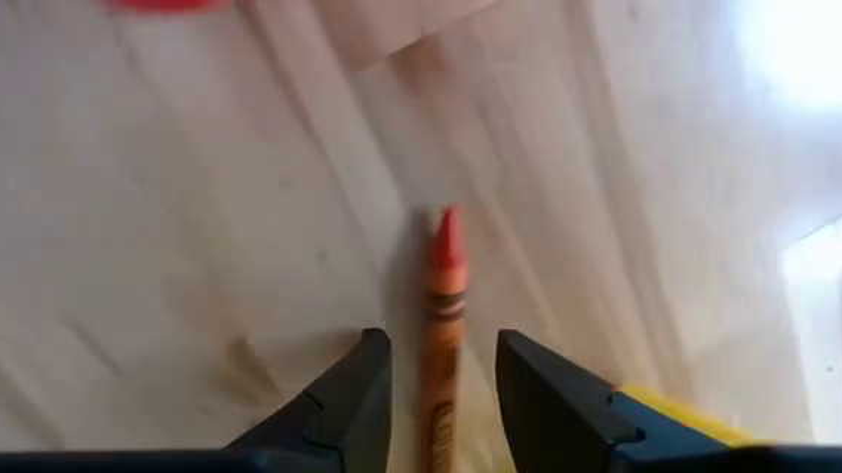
**Question:** alignment move for the thin red-orange wax crayon? (Unit: mm)
**Answer:** left 3 millimeters, down 3 millimeters

**Question:** Say the depth of the thin red-orange wax crayon.
1: 188 millimeters 2: 112 millimeters
**Answer:** 2

